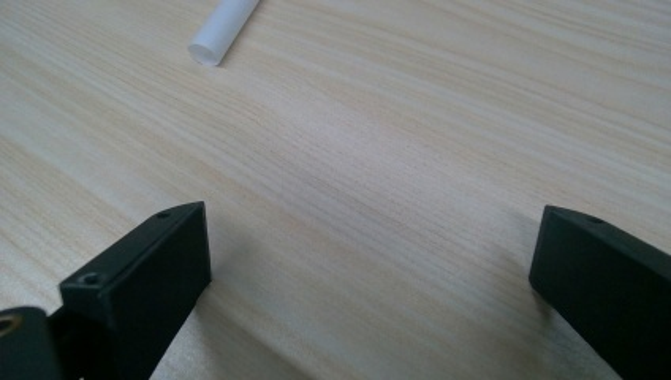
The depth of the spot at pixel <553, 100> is 13.0cm.
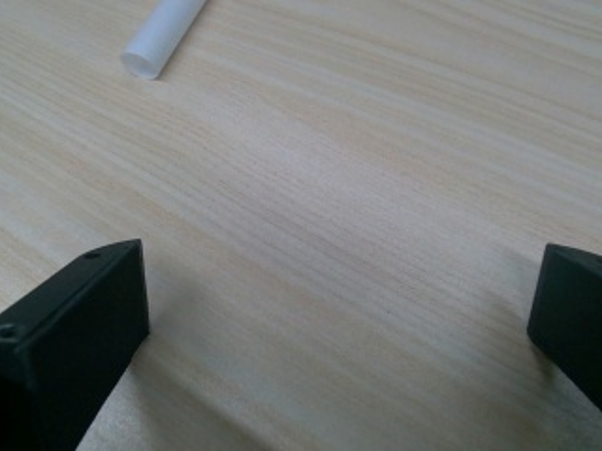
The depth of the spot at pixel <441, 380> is 9.6cm.
